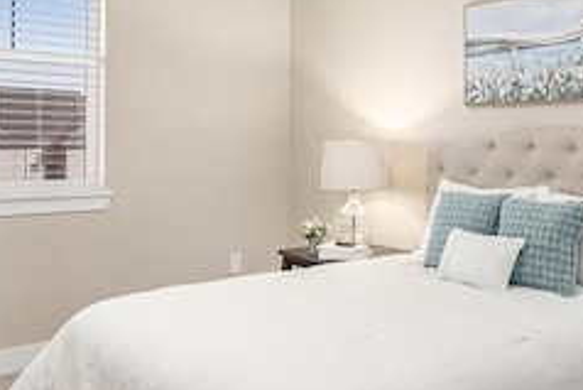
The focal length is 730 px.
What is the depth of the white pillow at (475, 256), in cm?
283.0
